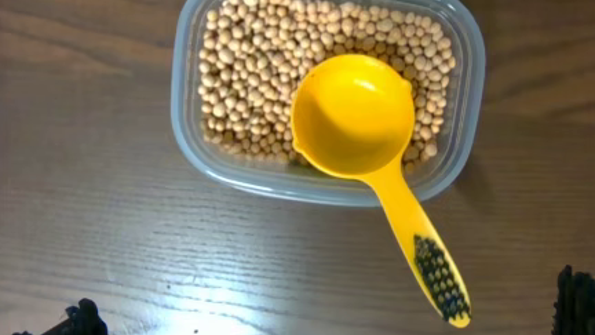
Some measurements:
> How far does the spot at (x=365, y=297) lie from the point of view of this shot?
approximately 12.7 in
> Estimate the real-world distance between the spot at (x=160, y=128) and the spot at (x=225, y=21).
approximately 4.1 in
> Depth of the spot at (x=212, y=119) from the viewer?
approximately 9.9 in
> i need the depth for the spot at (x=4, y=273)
approximately 13.2 in
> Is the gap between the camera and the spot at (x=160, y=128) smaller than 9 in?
no
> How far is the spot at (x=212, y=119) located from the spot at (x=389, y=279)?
approximately 6.7 in
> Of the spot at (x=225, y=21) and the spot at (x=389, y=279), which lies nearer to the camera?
the spot at (x=225, y=21)
